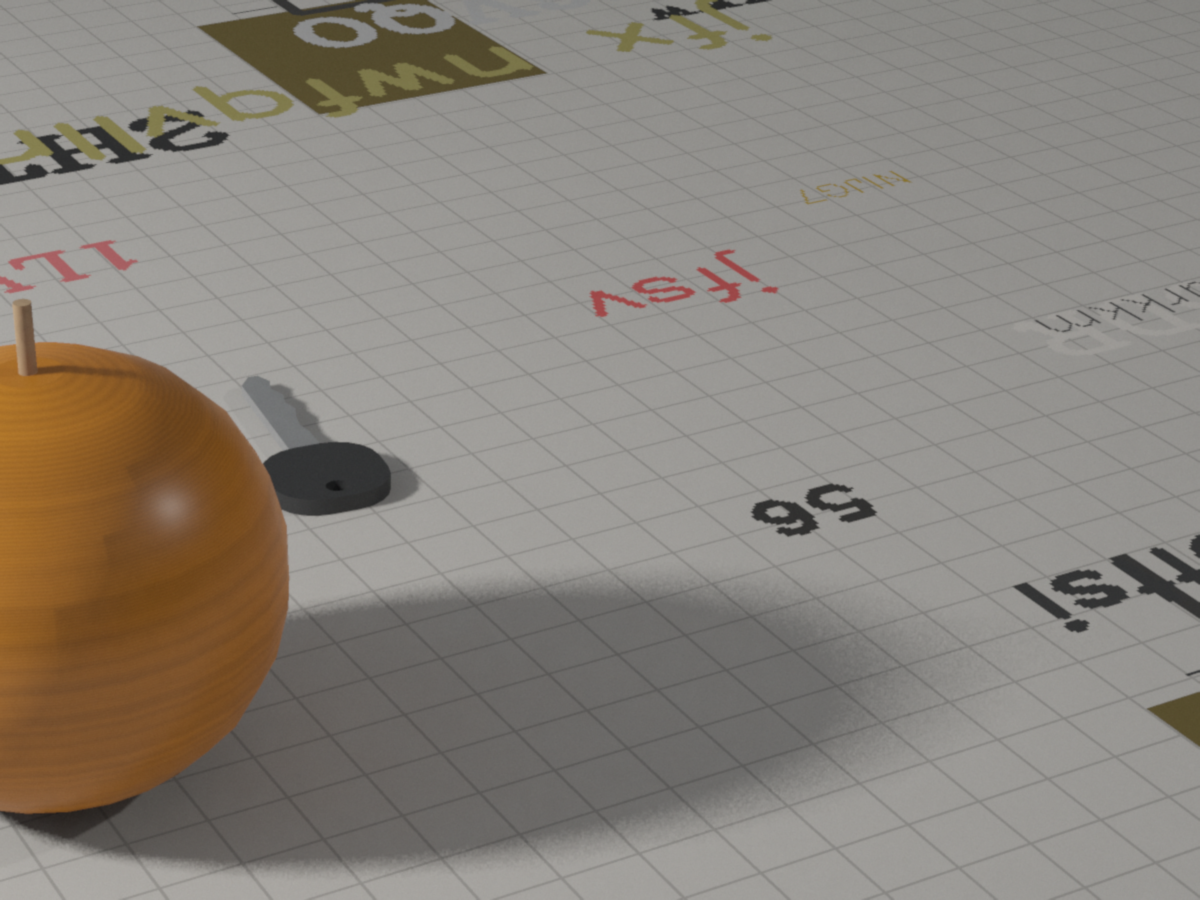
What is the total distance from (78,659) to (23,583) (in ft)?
0.040

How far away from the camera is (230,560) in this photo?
39.4 centimetres

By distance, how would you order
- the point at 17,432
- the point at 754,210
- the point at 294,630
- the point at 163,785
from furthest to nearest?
the point at 754,210 > the point at 294,630 > the point at 163,785 > the point at 17,432

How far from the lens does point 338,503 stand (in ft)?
1.624

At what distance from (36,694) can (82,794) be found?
21mm

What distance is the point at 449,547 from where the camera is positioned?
1.592 feet

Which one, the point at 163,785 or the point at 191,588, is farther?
the point at 163,785

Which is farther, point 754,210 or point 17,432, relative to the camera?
point 754,210

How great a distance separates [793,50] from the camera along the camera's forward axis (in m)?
0.711

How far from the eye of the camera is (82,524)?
15.02 inches

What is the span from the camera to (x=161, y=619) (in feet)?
1.266

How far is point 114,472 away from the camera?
386mm

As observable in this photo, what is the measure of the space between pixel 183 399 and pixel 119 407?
1.2cm

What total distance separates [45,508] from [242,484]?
0.099 ft

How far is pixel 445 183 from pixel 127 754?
0.854 feet

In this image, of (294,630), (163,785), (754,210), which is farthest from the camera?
(754,210)

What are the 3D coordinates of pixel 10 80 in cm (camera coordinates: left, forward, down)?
(13.7, 69.0, -8.6)

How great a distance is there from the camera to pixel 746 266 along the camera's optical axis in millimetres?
592

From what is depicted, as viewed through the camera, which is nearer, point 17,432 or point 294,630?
point 17,432

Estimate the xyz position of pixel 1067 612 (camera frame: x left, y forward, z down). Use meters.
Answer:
(-0.073, 0.466, 0.025)

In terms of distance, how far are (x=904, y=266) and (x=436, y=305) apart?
9.4cm

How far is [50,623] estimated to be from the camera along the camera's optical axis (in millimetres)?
380

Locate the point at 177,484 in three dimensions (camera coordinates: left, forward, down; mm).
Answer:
(55, 390, 5)
